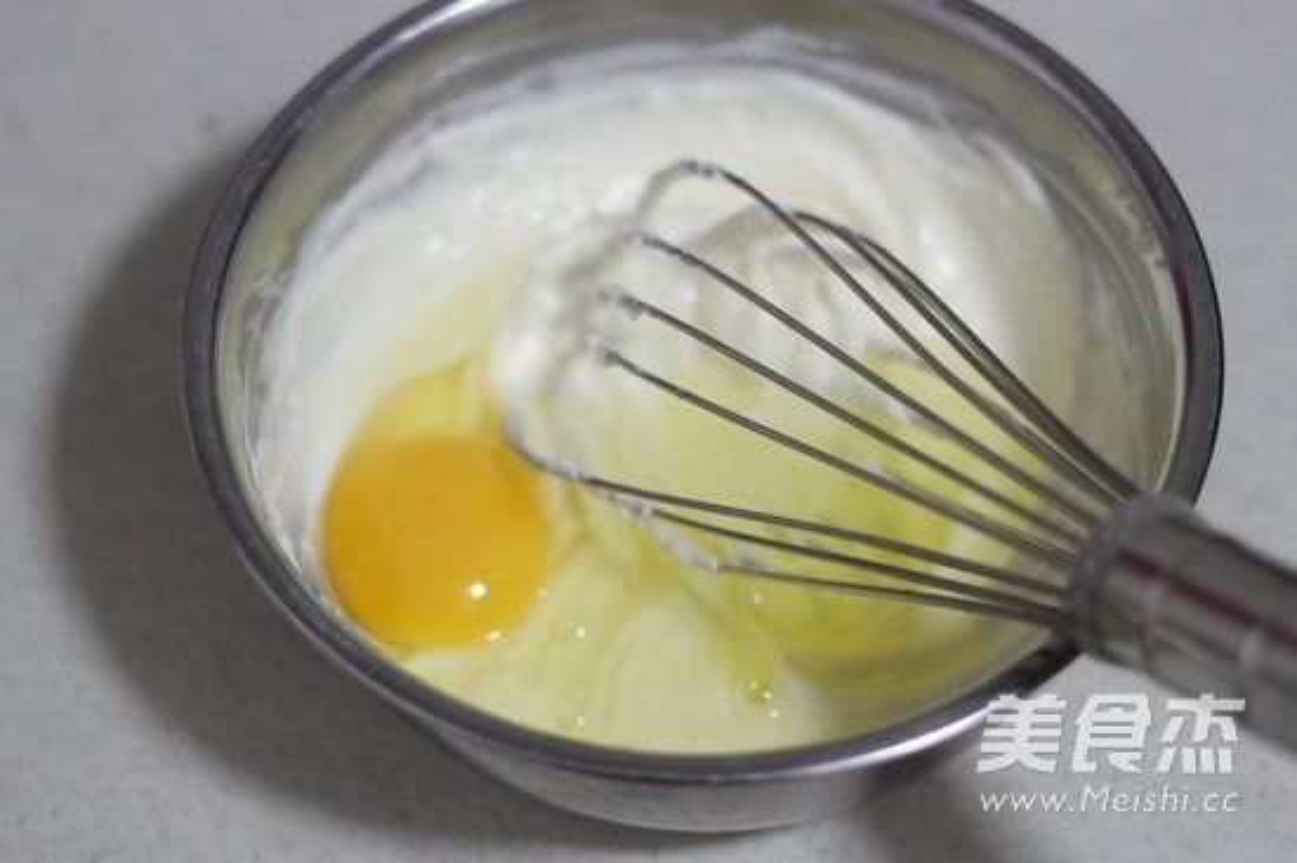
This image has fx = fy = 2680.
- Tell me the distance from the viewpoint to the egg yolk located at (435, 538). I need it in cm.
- 48.4 cm
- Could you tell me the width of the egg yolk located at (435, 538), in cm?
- 4.0 cm
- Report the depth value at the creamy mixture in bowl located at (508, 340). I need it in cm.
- 52.1 cm
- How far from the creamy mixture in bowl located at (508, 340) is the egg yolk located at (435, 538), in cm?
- 5.4 cm
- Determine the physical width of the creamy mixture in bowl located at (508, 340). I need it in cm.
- 16.3 cm
